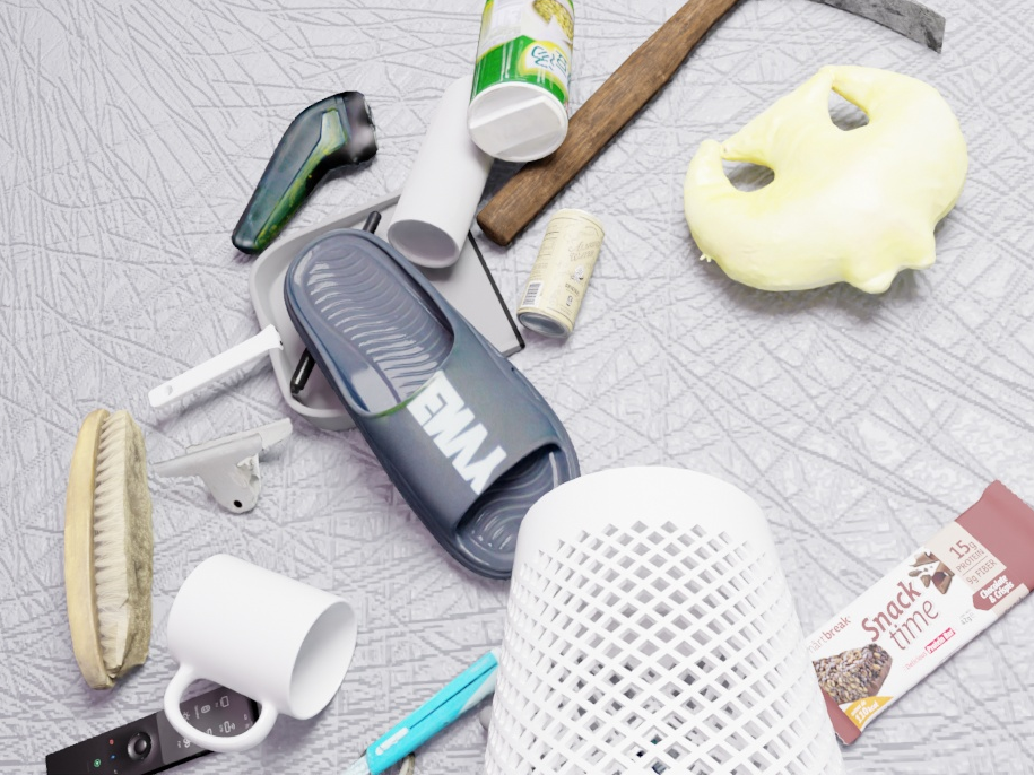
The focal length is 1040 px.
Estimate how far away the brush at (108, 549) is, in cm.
70.8
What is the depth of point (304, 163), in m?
0.77
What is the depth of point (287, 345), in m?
0.72
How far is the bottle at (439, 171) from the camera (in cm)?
74.7
